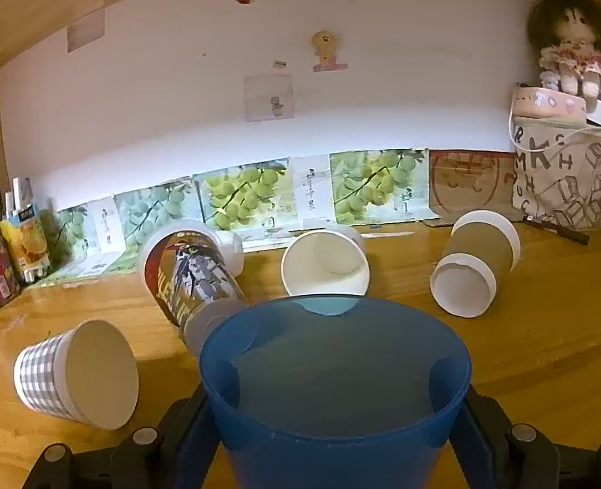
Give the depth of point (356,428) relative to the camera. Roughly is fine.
11 centimetres.
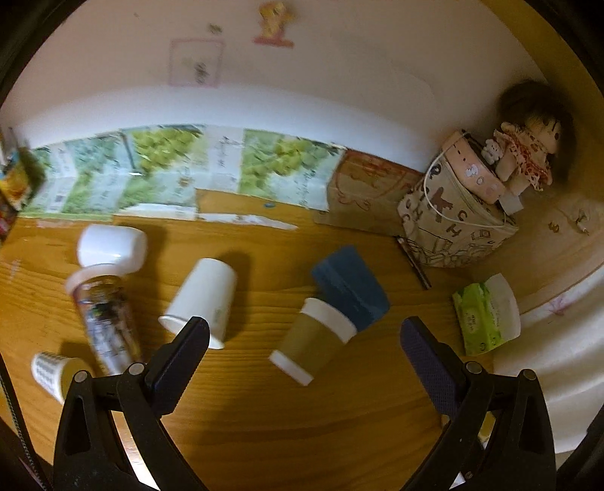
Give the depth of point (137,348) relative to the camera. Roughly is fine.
18 centimetres.
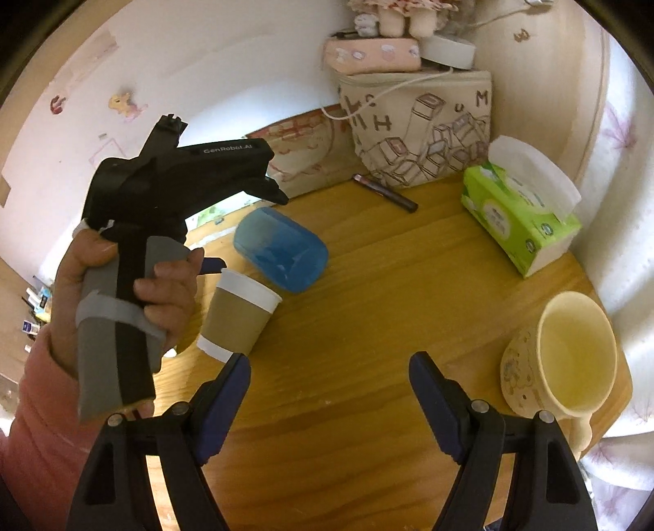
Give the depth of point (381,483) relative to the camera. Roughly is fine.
16 centimetres.
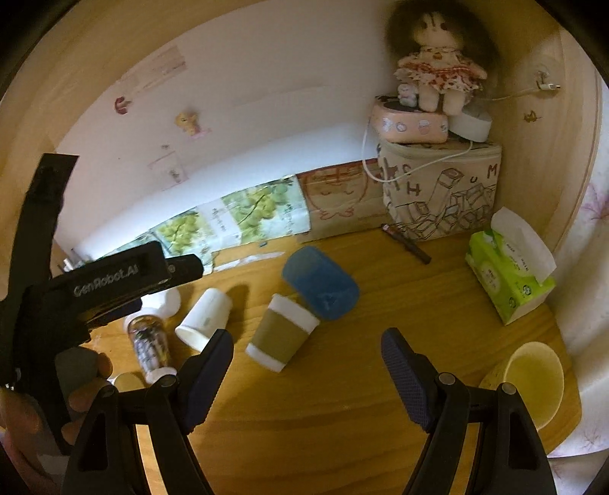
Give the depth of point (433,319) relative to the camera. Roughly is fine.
28 centimetres.
